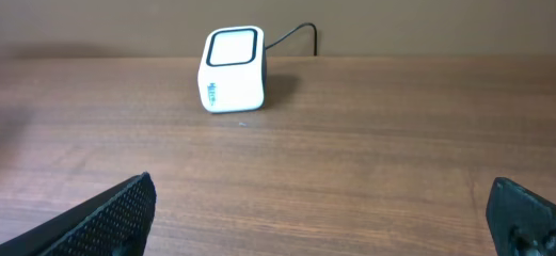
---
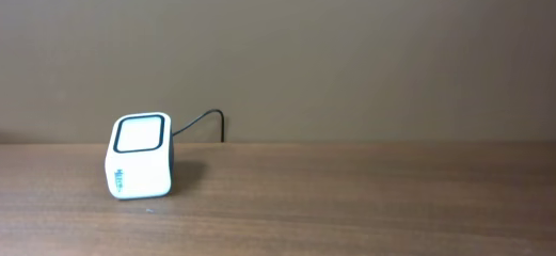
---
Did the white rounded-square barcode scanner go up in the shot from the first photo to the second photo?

no

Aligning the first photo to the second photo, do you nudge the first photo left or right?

left

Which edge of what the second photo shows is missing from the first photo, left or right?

right

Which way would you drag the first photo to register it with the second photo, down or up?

down

